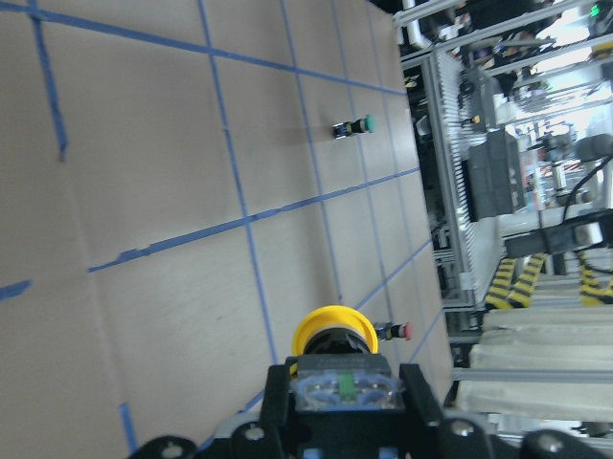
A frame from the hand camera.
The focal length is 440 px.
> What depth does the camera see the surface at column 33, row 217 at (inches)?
Its depth is about 15 inches.
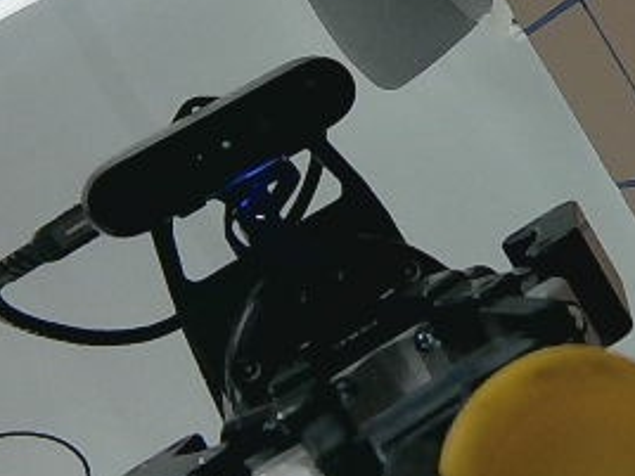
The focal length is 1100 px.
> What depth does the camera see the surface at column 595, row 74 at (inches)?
Its depth is about 50 inches.
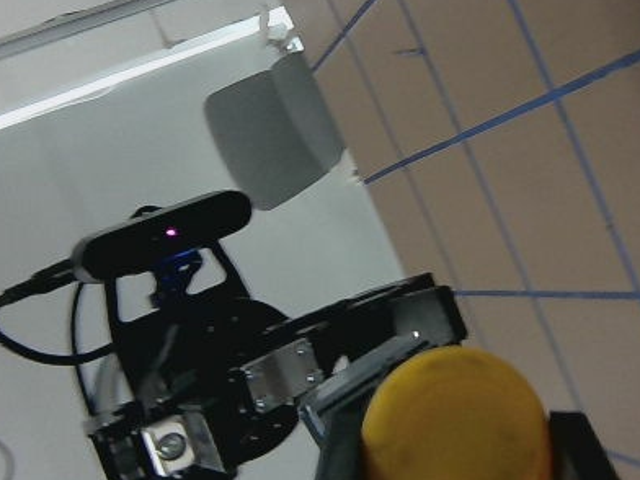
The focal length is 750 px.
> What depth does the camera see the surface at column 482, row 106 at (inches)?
Its depth is about 37 inches.
